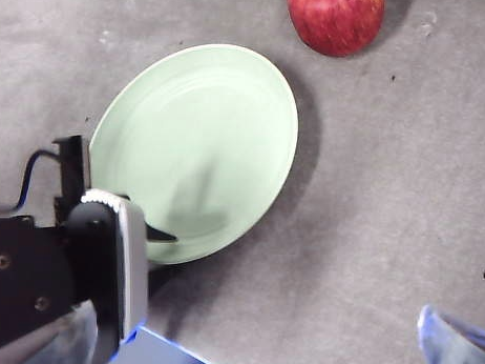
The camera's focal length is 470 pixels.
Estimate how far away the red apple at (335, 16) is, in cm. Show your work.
Physical span ≈ 7.0 cm
Endpoints: (290, 16), (382, 16)
Span in pixels = 382 - 290 = 92 px
Depth = focal length * physical span / span in pixels = 470 * 7.0 / 92 = 35.8 cm
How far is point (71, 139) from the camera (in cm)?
27.6
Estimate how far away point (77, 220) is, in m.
0.237
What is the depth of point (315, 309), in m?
0.334
